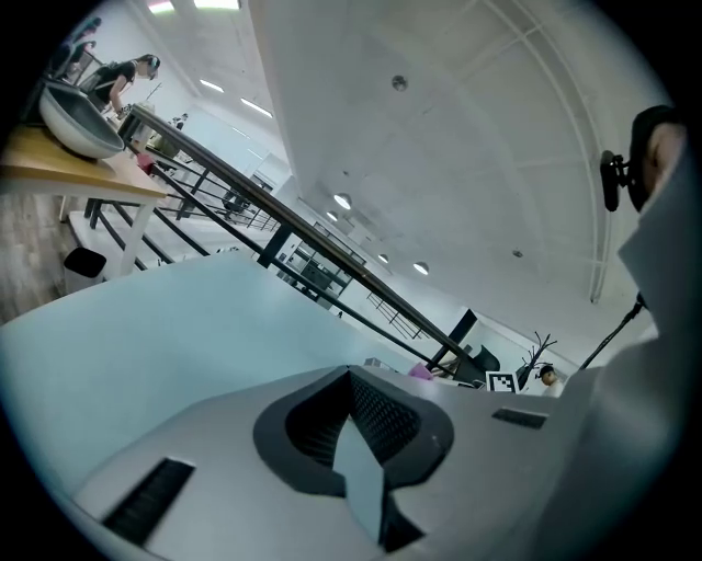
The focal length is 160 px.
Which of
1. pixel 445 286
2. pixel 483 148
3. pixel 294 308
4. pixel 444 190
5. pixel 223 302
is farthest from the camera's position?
pixel 445 286

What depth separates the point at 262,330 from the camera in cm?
33.3

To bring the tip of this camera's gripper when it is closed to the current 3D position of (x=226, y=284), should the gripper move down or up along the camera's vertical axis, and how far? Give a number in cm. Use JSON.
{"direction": "up", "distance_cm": 4.2}

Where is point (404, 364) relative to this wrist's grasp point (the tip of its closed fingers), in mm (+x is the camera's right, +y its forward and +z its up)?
(278, 702, -401)

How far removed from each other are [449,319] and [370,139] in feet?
17.08

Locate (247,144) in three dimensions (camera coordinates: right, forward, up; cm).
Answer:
(-295.7, 348.9, 389.4)

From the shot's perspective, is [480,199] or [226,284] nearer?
[226,284]

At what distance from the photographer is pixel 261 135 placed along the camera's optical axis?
3.45 m

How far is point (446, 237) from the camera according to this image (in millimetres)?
4014

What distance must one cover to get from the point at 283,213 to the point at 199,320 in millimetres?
620

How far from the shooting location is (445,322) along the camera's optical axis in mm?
4655

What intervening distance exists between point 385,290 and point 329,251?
375 millimetres

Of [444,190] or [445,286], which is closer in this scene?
[444,190]

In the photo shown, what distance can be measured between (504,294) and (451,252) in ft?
6.07

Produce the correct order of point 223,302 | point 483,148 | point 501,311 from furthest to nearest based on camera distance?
1. point 501,311
2. point 483,148
3. point 223,302

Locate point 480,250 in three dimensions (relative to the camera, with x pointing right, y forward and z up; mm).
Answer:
(3228, 3479, 734)

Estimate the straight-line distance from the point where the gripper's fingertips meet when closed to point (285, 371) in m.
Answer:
0.24

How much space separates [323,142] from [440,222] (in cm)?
345.5

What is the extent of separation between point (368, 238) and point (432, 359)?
20.101 feet

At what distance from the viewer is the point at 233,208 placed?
2969 millimetres

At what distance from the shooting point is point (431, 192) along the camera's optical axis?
321.4cm

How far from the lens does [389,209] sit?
15.117 feet

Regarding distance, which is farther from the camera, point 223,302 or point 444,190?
point 444,190

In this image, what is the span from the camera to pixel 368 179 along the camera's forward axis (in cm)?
390.4

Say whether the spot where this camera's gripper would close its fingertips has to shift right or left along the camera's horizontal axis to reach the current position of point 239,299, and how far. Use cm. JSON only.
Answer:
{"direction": "left", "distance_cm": 27.9}

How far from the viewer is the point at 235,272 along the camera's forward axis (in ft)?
1.47

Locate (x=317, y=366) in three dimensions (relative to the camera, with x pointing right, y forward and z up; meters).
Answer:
(-0.077, 0.355, -0.201)
